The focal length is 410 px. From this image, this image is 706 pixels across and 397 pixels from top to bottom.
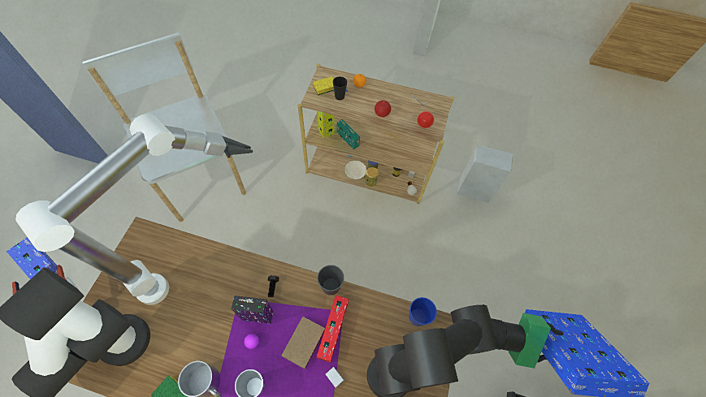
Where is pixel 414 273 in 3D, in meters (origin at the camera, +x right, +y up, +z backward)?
(0.337, -0.409, -2.222)

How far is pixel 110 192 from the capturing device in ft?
7.80

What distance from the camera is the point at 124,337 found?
3.687ft

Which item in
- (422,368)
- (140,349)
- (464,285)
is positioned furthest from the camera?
(464,285)

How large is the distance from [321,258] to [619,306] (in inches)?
63.82

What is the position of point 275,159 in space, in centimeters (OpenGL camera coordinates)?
(-48.8, 24.3, -253.5)

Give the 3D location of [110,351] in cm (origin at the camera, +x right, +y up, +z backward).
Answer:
(-66.9, -42.2, -111.8)

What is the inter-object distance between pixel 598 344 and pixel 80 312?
131.4 cm

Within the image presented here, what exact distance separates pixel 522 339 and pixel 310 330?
59.3 cm

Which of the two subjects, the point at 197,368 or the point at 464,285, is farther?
the point at 464,285

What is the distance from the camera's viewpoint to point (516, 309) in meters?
2.15

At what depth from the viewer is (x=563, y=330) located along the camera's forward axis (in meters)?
1.13

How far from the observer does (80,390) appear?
1885 millimetres

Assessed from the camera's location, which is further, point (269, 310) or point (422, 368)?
point (269, 310)

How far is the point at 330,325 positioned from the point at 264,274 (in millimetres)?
282

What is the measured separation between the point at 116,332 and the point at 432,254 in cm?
162.1

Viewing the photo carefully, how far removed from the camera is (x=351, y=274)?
2.21 metres

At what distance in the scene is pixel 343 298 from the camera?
1.26 metres

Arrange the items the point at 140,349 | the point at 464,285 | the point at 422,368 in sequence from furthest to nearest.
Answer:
the point at 464,285 > the point at 140,349 > the point at 422,368

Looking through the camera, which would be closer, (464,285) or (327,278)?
(327,278)

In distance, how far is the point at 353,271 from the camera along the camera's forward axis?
7.257ft

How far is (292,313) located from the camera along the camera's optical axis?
49.87 inches

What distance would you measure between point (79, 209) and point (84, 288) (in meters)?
1.58
